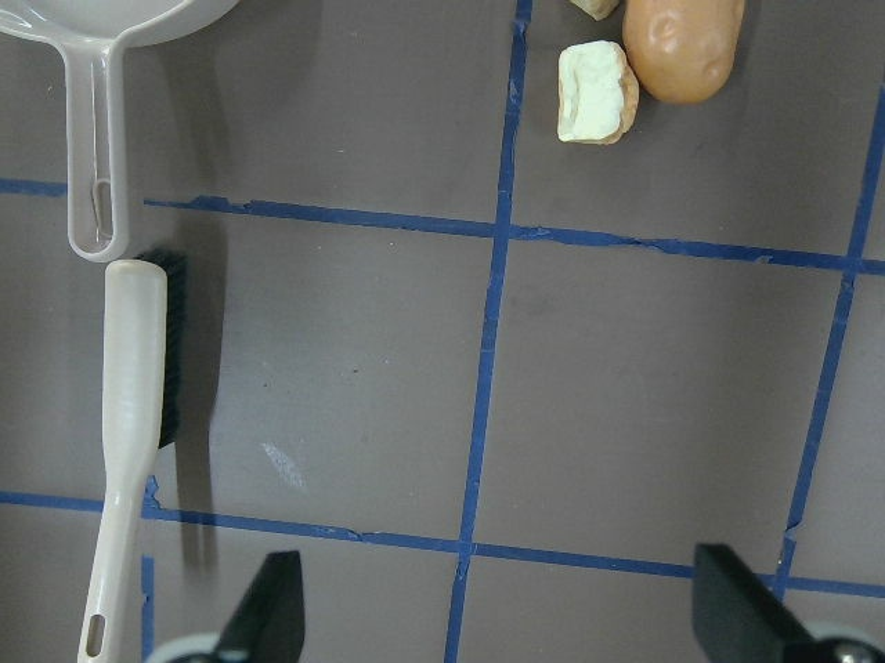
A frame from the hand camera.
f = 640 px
1. are your jaws right of the cream plastic dustpan @ x=93, y=138?
yes
2. From the wrist camera's view, toward which side should the brush @ x=143, y=286 be moved to get in line with the gripper?
right
3. Against the cream plastic dustpan @ x=93, y=138, is the brush @ x=143, y=286 down or up in the picture?
down
